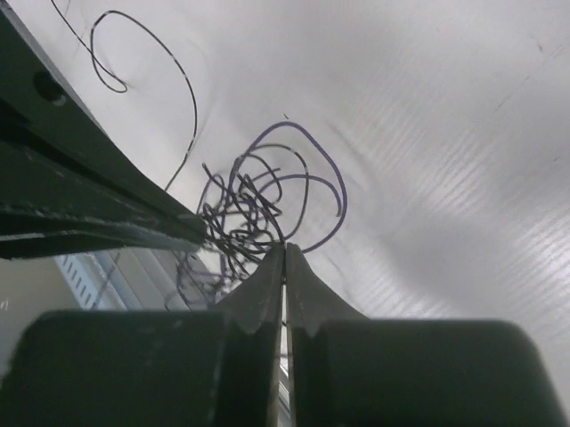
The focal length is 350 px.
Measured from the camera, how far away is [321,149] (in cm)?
21.4

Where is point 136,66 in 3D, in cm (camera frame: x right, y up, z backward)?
(-13.1, 12.8, -29.7)

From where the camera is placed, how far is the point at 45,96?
9.3 cm

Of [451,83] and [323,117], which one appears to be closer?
[451,83]

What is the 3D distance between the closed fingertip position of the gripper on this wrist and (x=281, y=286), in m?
0.050

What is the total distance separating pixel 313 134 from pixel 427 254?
0.098 meters

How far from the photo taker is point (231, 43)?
24.5cm

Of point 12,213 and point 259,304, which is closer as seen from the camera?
point 259,304

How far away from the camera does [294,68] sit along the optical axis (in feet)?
0.726

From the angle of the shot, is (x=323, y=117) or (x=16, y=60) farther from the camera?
(x=323, y=117)

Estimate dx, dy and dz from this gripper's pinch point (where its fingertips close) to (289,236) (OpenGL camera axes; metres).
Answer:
(0.003, 0.003, -0.079)

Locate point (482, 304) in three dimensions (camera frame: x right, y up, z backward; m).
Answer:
(0.100, -0.046, -0.175)

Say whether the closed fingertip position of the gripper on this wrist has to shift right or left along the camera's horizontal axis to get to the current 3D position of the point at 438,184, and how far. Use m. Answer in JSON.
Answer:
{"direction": "right", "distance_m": 0.082}

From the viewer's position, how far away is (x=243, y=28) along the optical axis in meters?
0.239

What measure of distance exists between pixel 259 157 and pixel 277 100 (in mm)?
39

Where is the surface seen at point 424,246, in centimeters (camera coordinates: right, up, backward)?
(7.5, -1.8, -18.7)

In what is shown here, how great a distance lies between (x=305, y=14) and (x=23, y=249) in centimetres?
19.8

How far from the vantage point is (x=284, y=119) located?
0.226 m

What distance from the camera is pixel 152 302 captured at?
301mm

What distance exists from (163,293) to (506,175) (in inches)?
10.38

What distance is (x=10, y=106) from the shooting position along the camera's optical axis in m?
0.084

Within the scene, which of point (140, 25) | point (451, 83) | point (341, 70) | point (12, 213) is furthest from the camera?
point (140, 25)

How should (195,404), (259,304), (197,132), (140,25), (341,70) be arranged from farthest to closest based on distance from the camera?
(140,25)
(197,132)
(341,70)
(259,304)
(195,404)

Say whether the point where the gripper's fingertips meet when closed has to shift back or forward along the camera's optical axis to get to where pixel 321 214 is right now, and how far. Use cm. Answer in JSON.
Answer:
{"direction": "forward", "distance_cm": 6.7}

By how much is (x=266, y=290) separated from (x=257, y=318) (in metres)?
0.020

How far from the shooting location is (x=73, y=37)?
34.2cm

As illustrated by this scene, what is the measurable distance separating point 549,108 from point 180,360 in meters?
0.192
